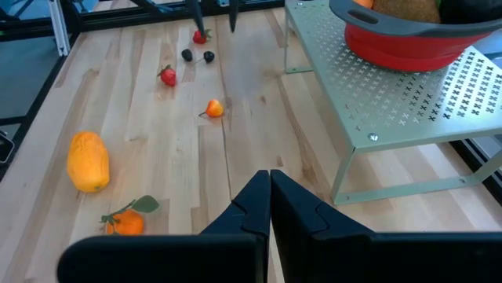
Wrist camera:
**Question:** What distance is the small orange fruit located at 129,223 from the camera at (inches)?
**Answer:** 12.7 inches

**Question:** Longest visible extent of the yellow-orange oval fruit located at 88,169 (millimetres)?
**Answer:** 95 millimetres

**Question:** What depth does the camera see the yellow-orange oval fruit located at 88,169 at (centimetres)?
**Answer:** 36.4 centimetres

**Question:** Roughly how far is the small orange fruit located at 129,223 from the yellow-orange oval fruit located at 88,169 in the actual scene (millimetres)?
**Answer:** 109 millimetres

